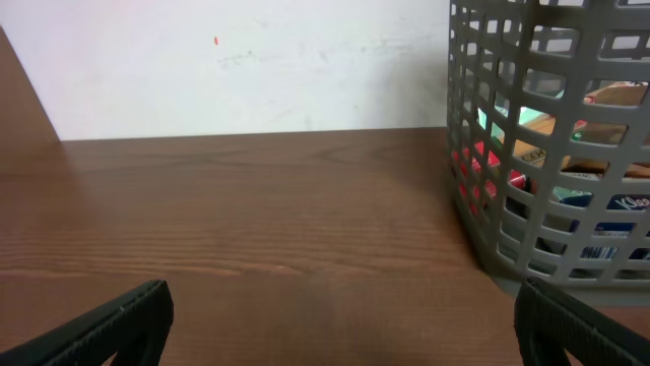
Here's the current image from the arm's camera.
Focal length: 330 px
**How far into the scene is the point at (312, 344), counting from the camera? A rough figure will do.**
Roughly 26 cm.

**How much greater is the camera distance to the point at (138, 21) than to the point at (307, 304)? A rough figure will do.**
That's about 24 cm.

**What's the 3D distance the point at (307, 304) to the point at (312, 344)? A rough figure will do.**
They're about 4 cm apart.

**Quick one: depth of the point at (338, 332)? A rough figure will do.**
Its depth is about 27 cm.

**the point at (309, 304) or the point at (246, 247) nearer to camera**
The point at (309, 304) is closer.

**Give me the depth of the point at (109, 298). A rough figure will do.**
It's about 31 cm away.

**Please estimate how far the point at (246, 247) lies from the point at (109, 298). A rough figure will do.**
That's roughly 13 cm.

